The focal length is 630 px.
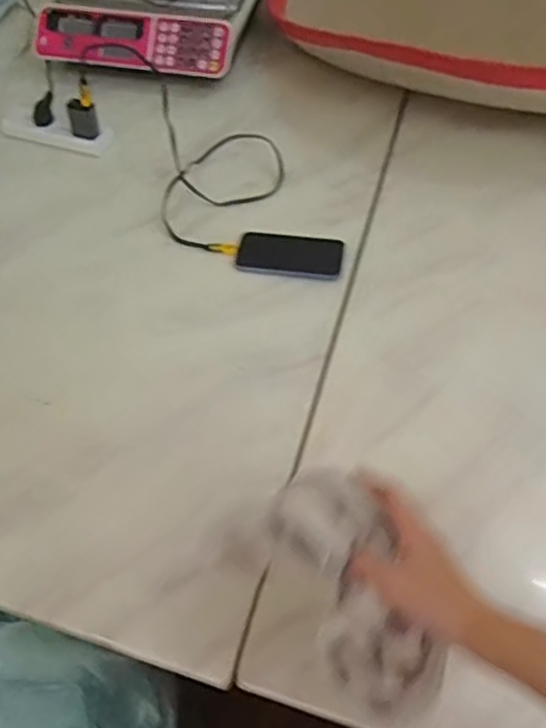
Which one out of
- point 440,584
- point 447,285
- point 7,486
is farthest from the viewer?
point 447,285

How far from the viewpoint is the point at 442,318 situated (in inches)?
32.41

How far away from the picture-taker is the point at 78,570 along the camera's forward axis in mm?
628

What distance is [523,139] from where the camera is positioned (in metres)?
0.989

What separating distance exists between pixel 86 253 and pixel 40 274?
71mm

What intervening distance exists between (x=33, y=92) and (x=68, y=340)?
52.0 centimetres

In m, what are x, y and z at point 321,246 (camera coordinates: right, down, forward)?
(0.066, -0.161, 0.866)

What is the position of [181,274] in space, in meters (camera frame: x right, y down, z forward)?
(-0.123, -0.120, 0.837)

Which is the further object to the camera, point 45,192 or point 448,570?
point 45,192

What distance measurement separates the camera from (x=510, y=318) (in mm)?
811

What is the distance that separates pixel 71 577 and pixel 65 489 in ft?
0.317

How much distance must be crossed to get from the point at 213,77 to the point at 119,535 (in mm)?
761

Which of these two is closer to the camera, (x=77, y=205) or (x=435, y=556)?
(x=435, y=556)

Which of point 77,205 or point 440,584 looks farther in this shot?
point 77,205

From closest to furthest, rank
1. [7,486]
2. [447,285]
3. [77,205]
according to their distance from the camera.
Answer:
[7,486] < [447,285] < [77,205]

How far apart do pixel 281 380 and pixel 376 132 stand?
53.6 cm

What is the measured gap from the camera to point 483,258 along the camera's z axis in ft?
2.841

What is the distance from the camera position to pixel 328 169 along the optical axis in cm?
99.0

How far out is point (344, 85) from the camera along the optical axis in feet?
3.588

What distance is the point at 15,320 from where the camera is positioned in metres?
0.808

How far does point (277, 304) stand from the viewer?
807mm

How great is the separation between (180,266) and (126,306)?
98 mm

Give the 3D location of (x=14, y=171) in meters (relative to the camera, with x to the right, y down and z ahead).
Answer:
(-0.408, -0.302, 0.975)
